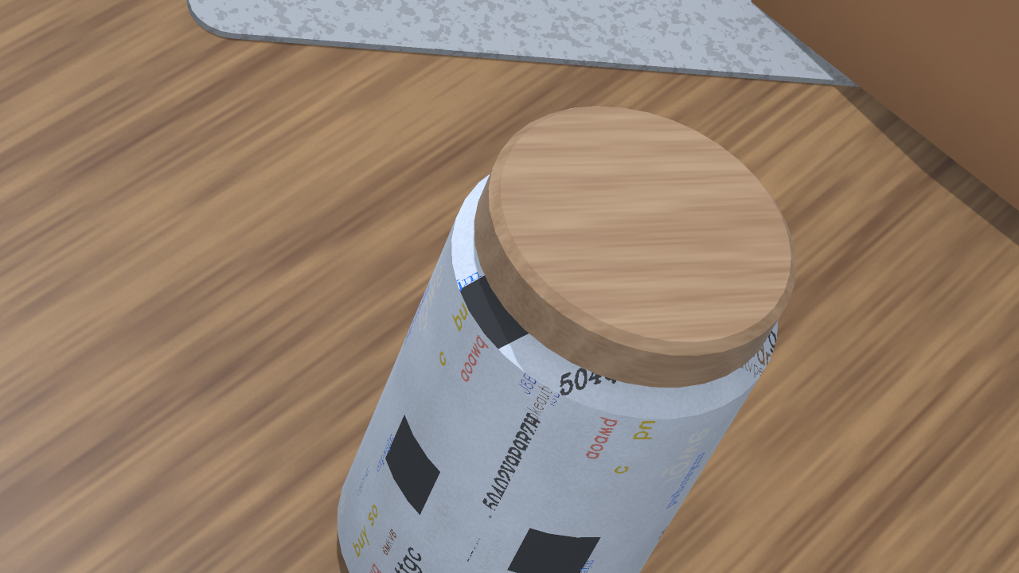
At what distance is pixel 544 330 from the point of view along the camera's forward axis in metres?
0.482

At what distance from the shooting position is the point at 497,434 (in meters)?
0.503

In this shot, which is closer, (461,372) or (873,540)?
(461,372)

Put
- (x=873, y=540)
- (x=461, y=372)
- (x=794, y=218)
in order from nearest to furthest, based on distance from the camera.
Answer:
(x=461, y=372), (x=873, y=540), (x=794, y=218)

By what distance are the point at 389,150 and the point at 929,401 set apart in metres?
0.170

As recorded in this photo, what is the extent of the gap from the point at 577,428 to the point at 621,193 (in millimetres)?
51

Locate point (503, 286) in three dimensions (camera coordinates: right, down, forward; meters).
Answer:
(-0.001, 0.000, 0.486)

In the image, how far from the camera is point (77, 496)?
1.862 feet

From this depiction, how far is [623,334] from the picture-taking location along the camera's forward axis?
475 millimetres

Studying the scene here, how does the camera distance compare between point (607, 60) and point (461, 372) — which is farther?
point (607, 60)

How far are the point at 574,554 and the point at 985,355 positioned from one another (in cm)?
21.0

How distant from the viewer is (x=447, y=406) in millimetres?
510

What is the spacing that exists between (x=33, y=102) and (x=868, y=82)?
26.5 cm

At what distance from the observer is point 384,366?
62.1 cm

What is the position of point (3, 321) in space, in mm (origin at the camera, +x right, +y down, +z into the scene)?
(-128, 9, 594)

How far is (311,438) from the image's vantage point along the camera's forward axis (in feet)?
1.967

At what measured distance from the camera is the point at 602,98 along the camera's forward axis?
0.713 meters

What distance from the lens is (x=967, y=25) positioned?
712 mm

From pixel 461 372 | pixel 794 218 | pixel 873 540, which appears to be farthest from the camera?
pixel 794 218

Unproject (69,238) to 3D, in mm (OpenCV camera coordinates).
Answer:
(-116, -13, 618)

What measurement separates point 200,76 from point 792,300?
18.2cm

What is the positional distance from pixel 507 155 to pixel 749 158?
230 mm

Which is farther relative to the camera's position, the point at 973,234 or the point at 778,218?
the point at 973,234
